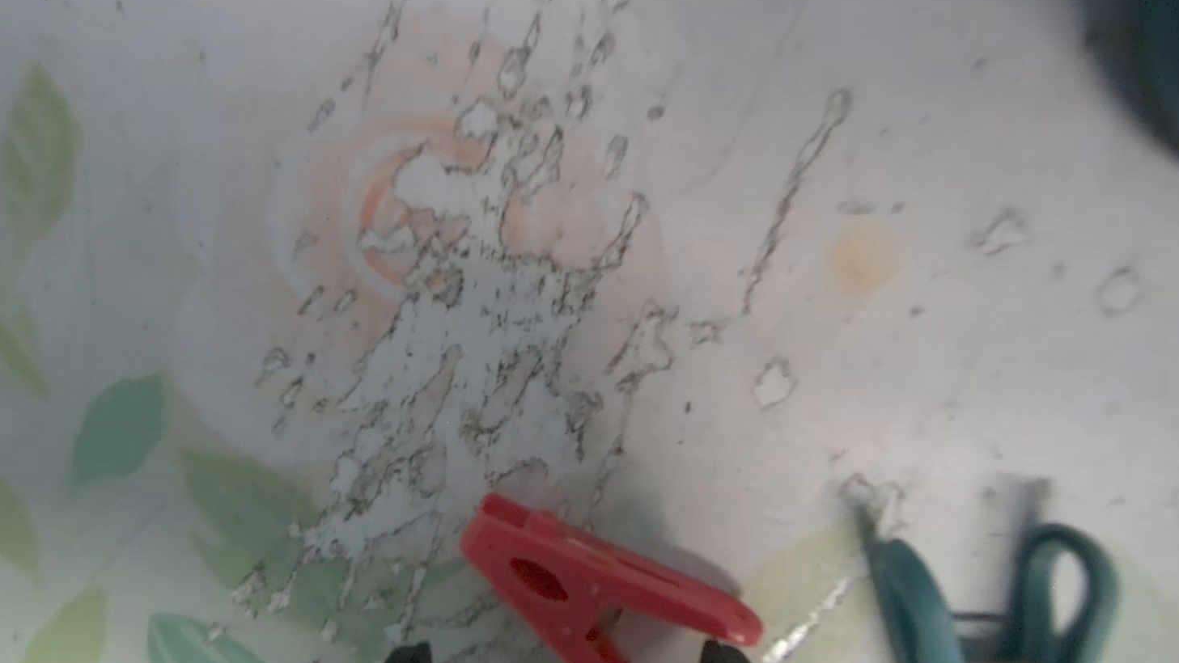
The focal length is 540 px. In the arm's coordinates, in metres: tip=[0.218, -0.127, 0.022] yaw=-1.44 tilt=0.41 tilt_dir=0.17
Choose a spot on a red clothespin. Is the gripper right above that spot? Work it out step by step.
Red clothespin: pixel (568, 579)
Where the gripper would land: (567, 630)
Offset right in the picture ≈ 0.000 m
Offset up in the picture ≈ 0.010 m
Picture right, in the arm's axes = (cos(yaw), sin(yaw)) = (cos(-1.44), sin(-1.44)) = (0.130, -0.991)
Picture up, in the arm's axes = (-sin(yaw), cos(yaw)) = (0.991, 0.130)
Move = offset right × picture right + offset up × picture up = 0.000 × (0.130, -0.991) + 0.010 × (0.991, 0.130) = (0.010, 0.001) m
Goal = tip + move = (0.218, -0.127) + (0.010, 0.001) = (0.228, -0.126) m
Length of the move = √(0.010² + 0.001²) = 0.010 m
Lined up (within 0.02 m)? 0.010 < 0.02, so yes
